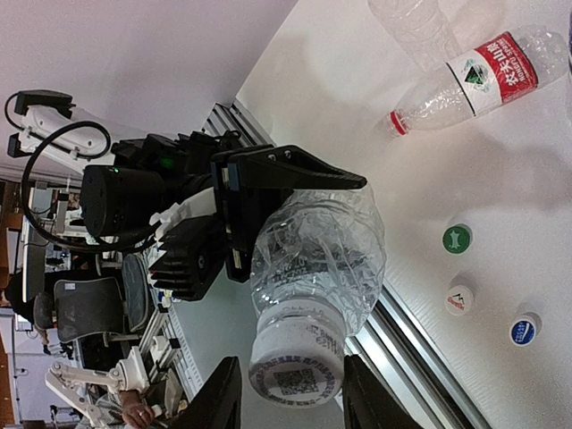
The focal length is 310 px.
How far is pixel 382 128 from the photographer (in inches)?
15.13

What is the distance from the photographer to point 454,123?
29.7cm

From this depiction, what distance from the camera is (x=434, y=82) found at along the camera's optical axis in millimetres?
279

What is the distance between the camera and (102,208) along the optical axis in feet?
0.64

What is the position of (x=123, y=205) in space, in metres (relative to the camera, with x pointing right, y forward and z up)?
(-0.121, 0.204, 0.006)

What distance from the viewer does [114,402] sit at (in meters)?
0.76

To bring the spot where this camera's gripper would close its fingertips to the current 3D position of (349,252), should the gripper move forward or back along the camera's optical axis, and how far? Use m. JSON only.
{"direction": "forward", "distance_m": 0.046}

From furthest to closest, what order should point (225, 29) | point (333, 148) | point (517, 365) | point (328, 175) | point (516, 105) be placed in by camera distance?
point (225, 29) > point (333, 148) > point (516, 105) > point (517, 365) > point (328, 175)

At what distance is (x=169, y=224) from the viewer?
168 millimetres

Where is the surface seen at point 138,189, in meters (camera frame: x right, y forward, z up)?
(-0.114, 0.214, 0.018)

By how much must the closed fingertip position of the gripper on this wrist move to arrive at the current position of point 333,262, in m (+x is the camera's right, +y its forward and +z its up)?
(0.019, 0.041, 0.031)

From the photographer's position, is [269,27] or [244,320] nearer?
[244,320]

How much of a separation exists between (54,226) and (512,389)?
42.28 inches

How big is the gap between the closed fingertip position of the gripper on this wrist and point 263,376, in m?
0.01

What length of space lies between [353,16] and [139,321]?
2.09 meters

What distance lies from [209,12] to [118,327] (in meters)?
2.23

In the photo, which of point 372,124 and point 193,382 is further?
point 193,382

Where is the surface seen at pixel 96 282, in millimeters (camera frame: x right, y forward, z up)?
(-1517, 2050, -552)

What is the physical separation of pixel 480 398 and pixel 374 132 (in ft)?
1.18

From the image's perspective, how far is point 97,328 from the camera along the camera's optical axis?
186.9 cm

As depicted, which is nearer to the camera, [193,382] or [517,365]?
[517,365]

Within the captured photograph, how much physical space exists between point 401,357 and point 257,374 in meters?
0.31

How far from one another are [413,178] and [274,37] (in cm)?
44.3

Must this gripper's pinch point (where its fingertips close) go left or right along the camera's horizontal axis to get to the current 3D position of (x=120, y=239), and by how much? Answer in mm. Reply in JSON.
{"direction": "left", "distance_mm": 140}

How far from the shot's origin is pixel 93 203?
0.21 metres

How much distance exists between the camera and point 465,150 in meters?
0.30

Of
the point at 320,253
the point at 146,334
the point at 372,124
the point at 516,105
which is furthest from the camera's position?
the point at 146,334
